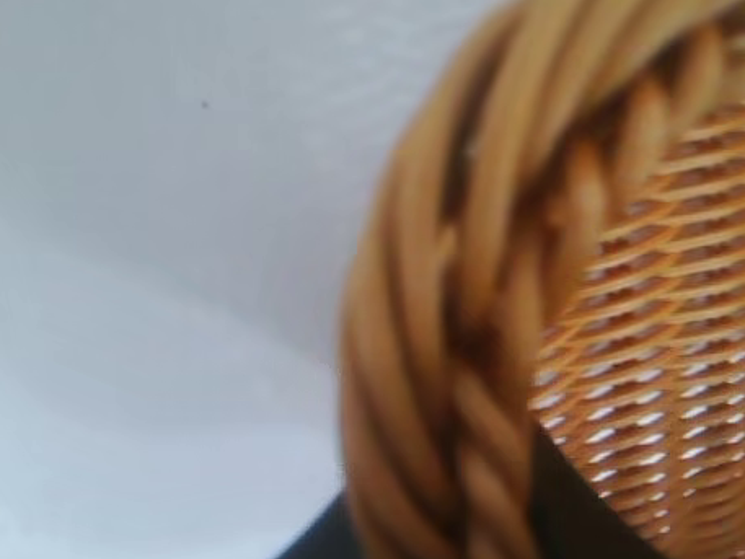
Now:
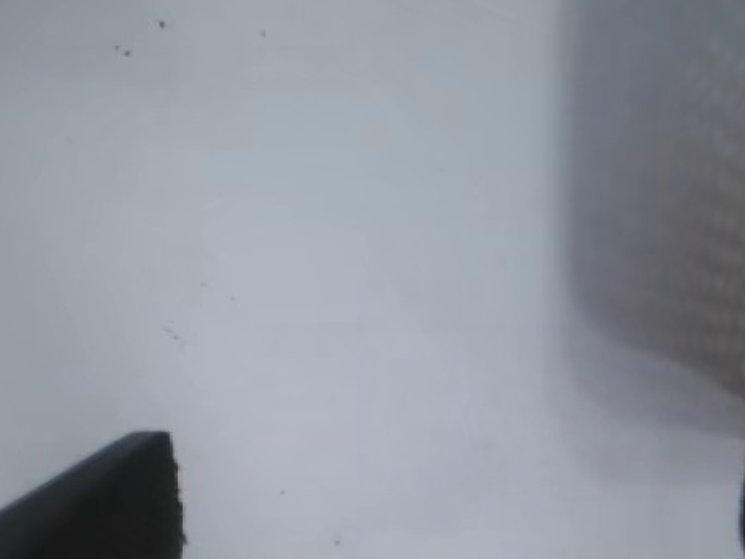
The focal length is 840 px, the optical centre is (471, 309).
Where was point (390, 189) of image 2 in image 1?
out of view
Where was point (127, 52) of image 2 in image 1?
out of view
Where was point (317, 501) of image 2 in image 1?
out of view
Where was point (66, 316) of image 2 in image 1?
out of view
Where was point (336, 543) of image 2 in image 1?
out of view
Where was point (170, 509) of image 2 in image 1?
on the gripper
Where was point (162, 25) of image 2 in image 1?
out of view
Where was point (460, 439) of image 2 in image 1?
out of view
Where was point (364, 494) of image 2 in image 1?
out of view
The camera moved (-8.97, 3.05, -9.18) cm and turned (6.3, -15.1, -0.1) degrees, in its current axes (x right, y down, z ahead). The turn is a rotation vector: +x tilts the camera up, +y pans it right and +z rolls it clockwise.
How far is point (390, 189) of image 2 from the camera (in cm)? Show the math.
Match in image 1: out of view, so can't triangulate
Depth by eye ≈ 28.3 cm
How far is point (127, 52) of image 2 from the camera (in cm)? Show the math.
Match in image 1: out of view, so can't triangulate
Depth by eye ≈ 26.5 cm
